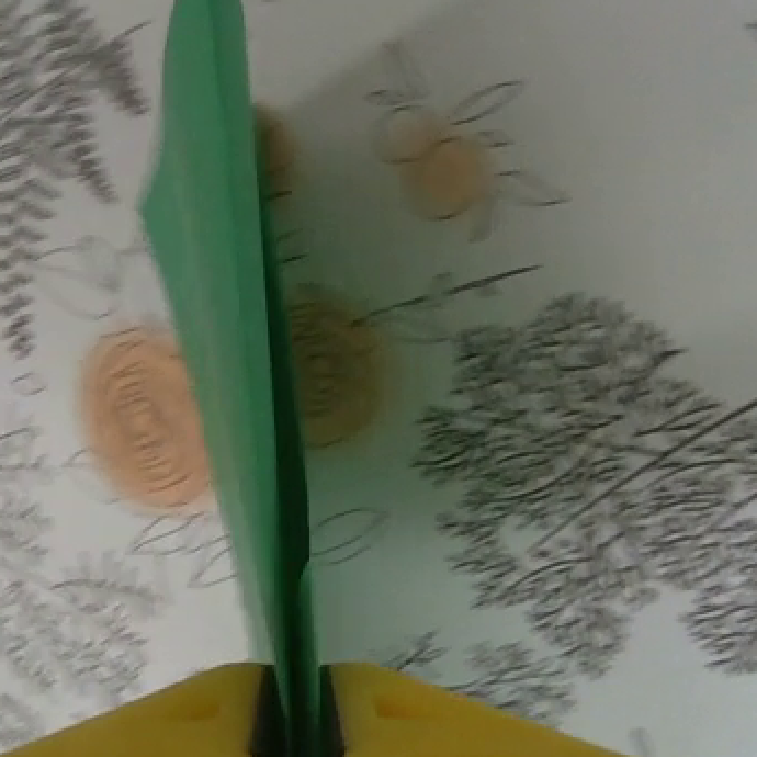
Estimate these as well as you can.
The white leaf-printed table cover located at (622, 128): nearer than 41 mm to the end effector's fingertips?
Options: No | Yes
No
